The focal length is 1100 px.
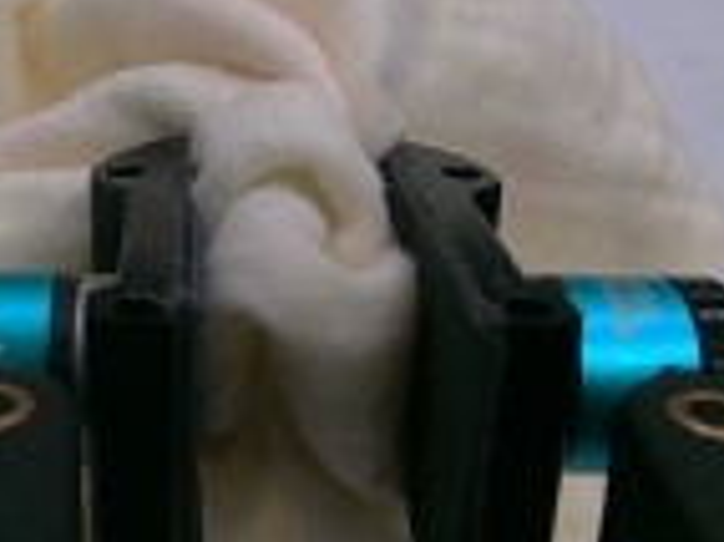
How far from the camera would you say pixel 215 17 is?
114 millimetres

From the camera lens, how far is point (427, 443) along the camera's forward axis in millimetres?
89

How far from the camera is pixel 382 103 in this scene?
0.382 ft

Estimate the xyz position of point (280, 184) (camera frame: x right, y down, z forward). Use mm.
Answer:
(-7, -8, 99)

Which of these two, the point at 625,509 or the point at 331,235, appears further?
the point at 331,235

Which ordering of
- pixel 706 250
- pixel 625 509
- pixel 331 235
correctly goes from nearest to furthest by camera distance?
pixel 625 509
pixel 331 235
pixel 706 250

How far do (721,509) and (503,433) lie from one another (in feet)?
0.052

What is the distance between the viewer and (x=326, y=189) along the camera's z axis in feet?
0.326

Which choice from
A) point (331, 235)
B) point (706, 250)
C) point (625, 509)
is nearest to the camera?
point (625, 509)

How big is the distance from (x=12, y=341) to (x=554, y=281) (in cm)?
4.0

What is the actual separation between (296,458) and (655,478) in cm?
3.4

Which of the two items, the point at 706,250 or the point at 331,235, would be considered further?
the point at 706,250

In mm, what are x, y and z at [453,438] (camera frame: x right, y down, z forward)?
(6, 12, 84)

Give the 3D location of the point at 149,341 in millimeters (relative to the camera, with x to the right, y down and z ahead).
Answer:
(-15, 5, 74)

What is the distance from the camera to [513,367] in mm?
78

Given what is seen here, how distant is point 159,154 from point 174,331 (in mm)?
31

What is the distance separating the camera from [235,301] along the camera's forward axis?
9.1 cm

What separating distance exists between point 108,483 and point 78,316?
0.013 meters

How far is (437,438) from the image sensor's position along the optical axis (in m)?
0.087

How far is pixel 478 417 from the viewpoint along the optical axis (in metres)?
0.079

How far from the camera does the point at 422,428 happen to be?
9.1 centimetres
